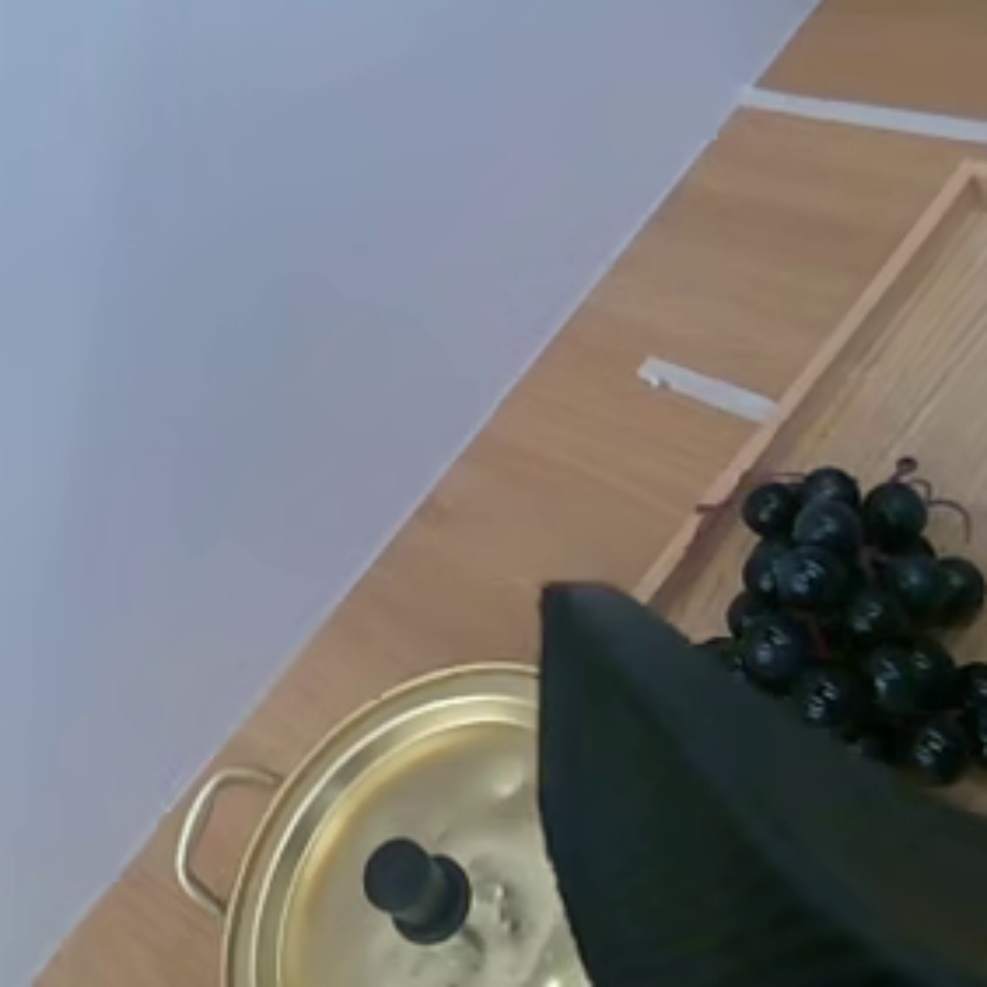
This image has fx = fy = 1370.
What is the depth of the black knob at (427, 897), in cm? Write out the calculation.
Actual size ≈ 3.3 cm
Opposite edges: (365, 866), (462, 915)
Size in pixels = sqrt((462 - 365)^2 + (915 - 866)^2) = 109 px
Depth = focal length * actual size / size in pixels = 1370 * 3.3 / 109 = 41.5 cm
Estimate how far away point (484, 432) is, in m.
0.67
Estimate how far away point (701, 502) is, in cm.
56.7
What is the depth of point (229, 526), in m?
0.60
